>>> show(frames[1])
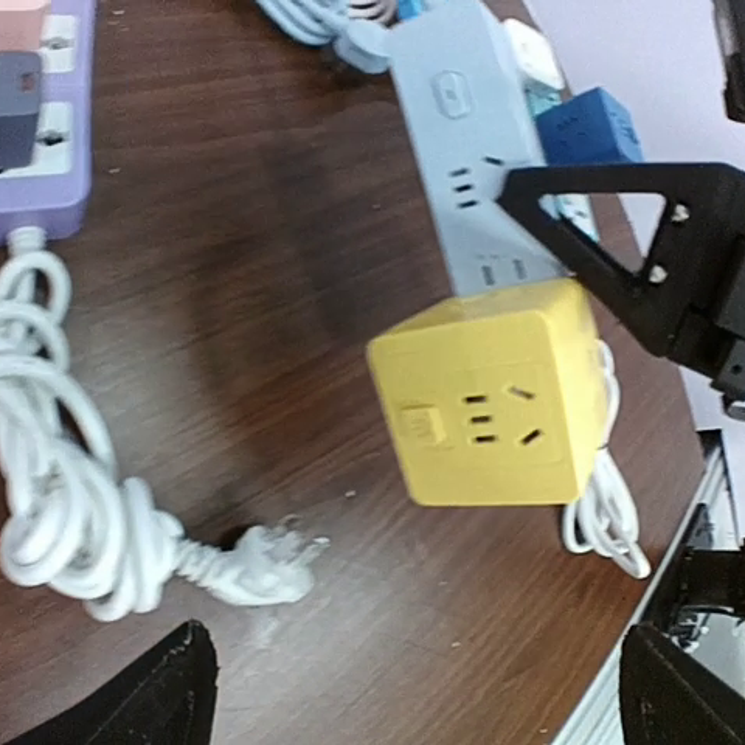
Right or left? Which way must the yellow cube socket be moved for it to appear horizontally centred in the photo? Left.
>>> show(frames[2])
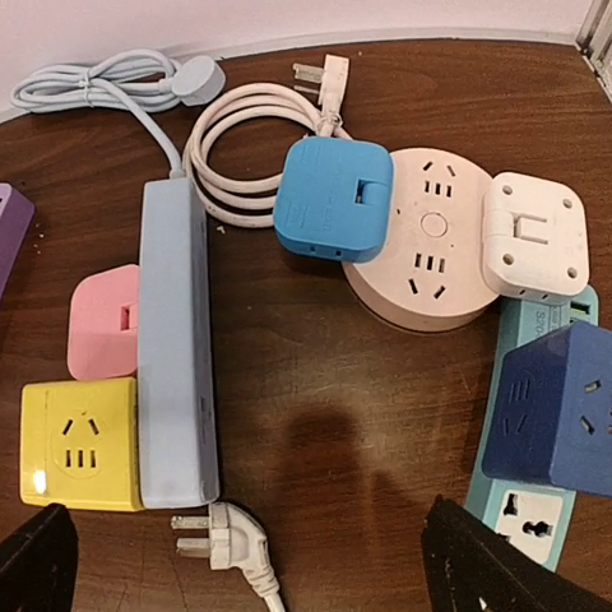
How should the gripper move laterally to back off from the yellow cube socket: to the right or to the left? Right.
